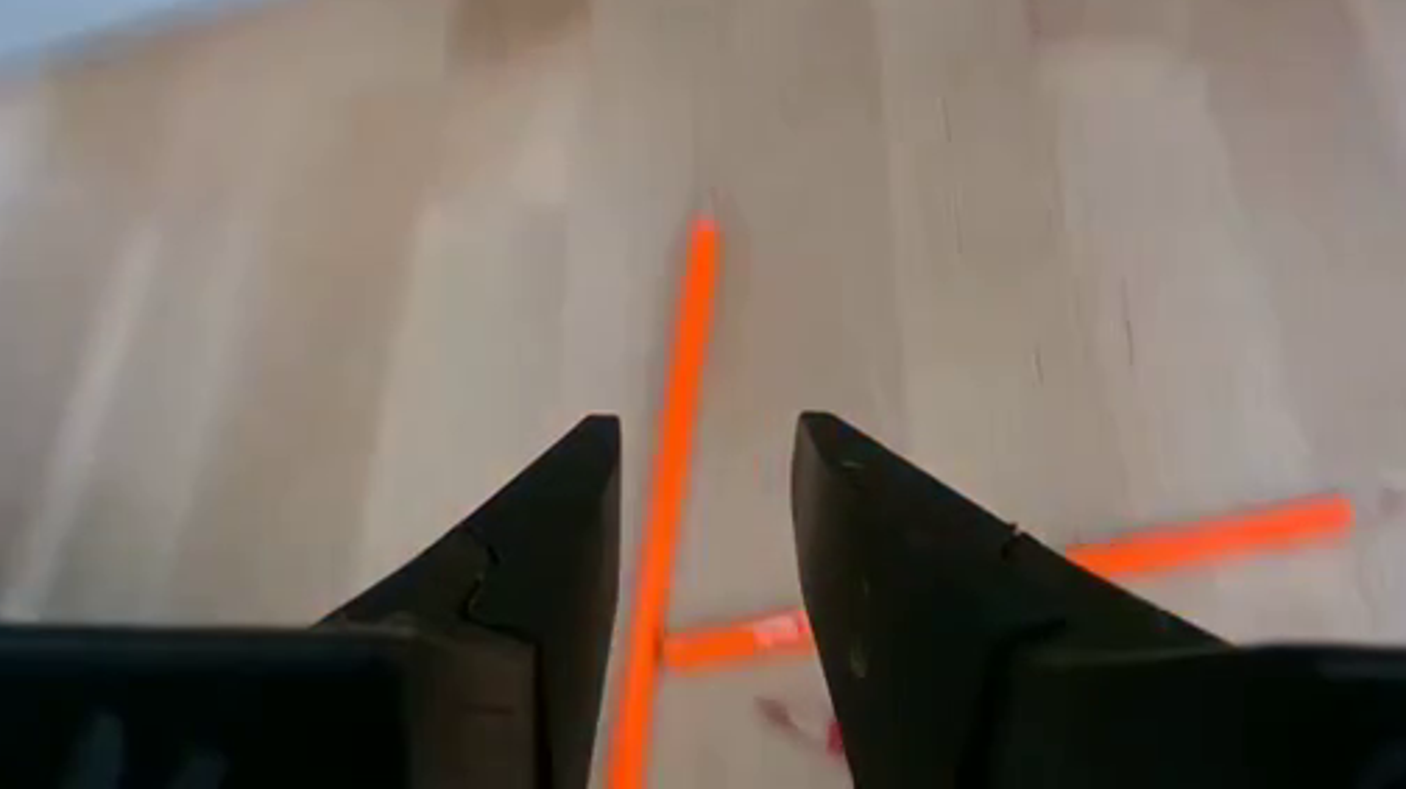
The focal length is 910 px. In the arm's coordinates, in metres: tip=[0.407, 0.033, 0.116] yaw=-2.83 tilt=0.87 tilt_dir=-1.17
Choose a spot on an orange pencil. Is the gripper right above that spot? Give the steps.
Orange pencil: pixel (629, 731)
Spot straight below the gripper: (727, 628)
Error right in the picture ~ -0.024 m
Error up in the picture ~ -0.022 m
Picture right, in the arm's axes = (cos(yaw), sin(yaw)) = (cos(-2.83), sin(-2.83)) = (-0.952, -0.307)
Picture up, in the arm's axes = (-sin(yaw), cos(yaw)) = (0.307, -0.952)
Move = error right * picture right + error up * picture up = -0.024 * (-0.952, -0.307) + (-0.022) * (0.307, -0.952) = (0.016, 0.028) m
Goal = tip + move = (0.407, 0.033) + (0.016, 0.028) = (0.423, 0.061) m
Distance to move = sqrt(0.016**2 + 0.028**2) = 0.032 m
Lined up (within 0.02 m)? 0.032 >= 0.02, so no
